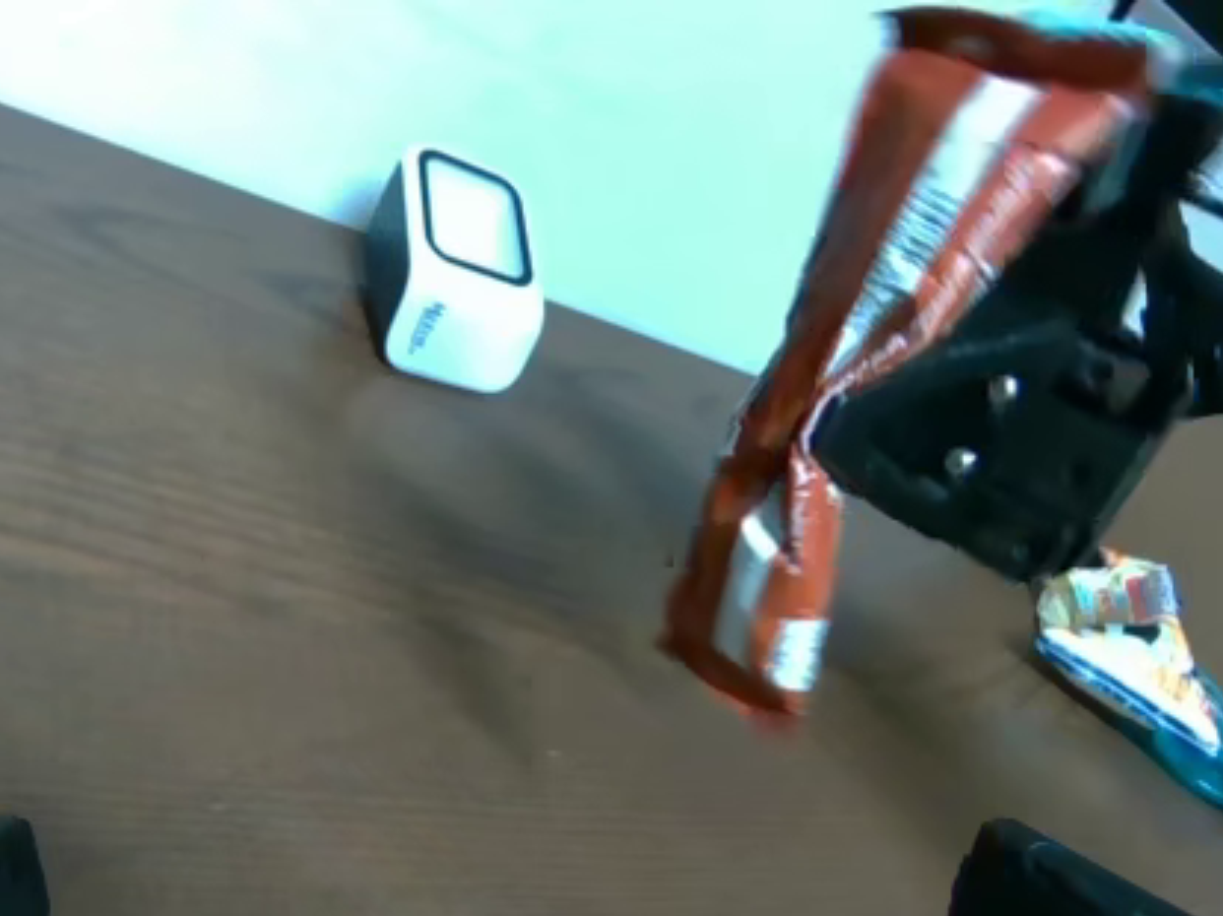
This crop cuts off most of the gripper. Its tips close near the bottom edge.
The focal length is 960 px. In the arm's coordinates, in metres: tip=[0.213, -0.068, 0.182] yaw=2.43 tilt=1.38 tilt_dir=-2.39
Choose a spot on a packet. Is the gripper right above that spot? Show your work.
Packet: at (837, 379)
Where the gripper would land: below the image
Error right in the image ~ 0.082 m
Error up in the image ~ 0.141 m
Image right, in the arm's axes = (cos(yaw), sin(yaw)) = (cos(2.43), sin(2.43)) = (-0.757, 0.653)
Image up, in the arm's axes = (-sin(yaw), cos(yaw)) = (-0.653, -0.757)
Move = error right * image right + error up * image up = 0.082 * (-0.757, 0.653) + 0.141 * (-0.653, -0.757) = (-0.154, -0.053) m
New position = tip + move = (0.213, -0.068) + (-0.154, -0.053) = (0.059, -0.121) m
Distance to move = sqrt((-0.154)**2 + (-0.053)**2) = 0.163 m
Lined up (within 0.02 m)? 0.163 >= 0.02, so no
